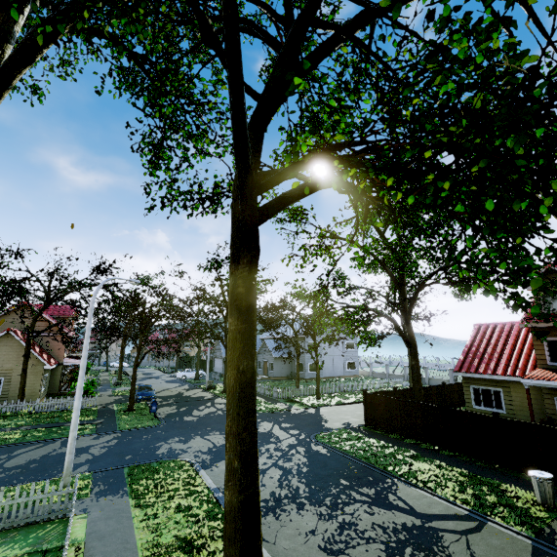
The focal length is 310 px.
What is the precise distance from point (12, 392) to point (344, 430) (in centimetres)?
2834

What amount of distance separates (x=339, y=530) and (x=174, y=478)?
7.28 metres

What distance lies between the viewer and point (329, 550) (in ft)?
28.7

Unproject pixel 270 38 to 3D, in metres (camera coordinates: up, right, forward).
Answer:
(7.21, -0.22, 9.10)

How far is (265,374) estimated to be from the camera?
49.1m

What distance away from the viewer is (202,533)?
31.4 feet

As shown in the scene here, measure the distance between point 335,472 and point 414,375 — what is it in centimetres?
1032

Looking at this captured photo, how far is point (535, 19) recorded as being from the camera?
9568mm

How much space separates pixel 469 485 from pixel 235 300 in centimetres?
1251

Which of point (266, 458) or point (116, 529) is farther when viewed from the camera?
point (266, 458)

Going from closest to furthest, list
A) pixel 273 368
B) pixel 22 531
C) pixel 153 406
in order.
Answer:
pixel 22 531
pixel 153 406
pixel 273 368

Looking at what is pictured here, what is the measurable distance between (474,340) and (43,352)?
38.3m

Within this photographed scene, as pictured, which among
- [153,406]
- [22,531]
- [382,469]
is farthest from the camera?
[153,406]

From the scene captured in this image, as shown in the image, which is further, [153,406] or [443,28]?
[153,406]

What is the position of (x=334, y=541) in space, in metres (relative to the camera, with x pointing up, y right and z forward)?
(-7.46, 1.60, 9.13)

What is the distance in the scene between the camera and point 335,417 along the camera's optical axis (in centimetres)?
2389

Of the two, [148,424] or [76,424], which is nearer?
[76,424]

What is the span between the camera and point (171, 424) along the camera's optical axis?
2240 cm

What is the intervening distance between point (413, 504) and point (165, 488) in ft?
29.9

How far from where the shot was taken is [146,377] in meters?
53.3

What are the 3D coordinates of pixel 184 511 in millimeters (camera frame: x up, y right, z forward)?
(-7726, -3087, 10789)

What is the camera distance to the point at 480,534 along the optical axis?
9357 millimetres

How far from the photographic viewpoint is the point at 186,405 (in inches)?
1158
